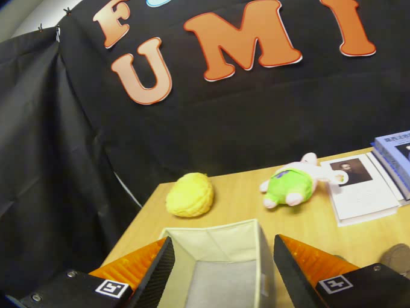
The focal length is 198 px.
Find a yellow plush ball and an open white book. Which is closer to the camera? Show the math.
Yellow plush ball: at (190, 194), depth ≈ 58.9 cm
Open white book: at (362, 188), depth ≈ 42.2 cm
Compare the depths: 42.2 < 58.9
Closer to the camera: open white book
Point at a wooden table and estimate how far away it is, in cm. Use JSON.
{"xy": [373, 233], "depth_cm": 31.8}
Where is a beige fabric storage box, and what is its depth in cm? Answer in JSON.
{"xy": [247, 241], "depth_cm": 32.8}
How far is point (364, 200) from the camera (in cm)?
38.7
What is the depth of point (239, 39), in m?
0.585
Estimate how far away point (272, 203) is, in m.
0.497
